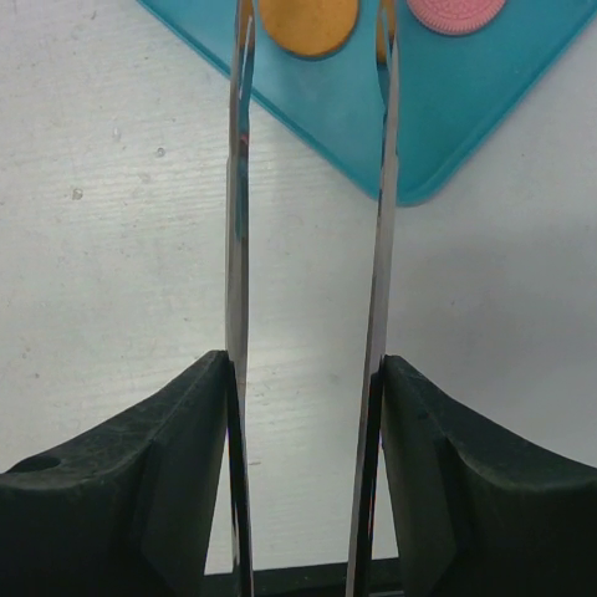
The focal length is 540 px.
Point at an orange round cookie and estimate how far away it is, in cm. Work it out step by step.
Pixel: (307, 25)
Edge pixels: (265, 29), (353, 29)
Span in pixels = 353 - 265 = 88 px
True span: about 3.6 cm
Distance = focal length * true span / span in pixels = 540 * 3.6 / 88 = 22.1 cm
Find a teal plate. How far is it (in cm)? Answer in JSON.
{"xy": [469, 75], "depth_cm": 22.8}
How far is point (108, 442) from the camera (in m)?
0.084
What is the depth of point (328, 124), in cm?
23.4
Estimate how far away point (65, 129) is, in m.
0.241
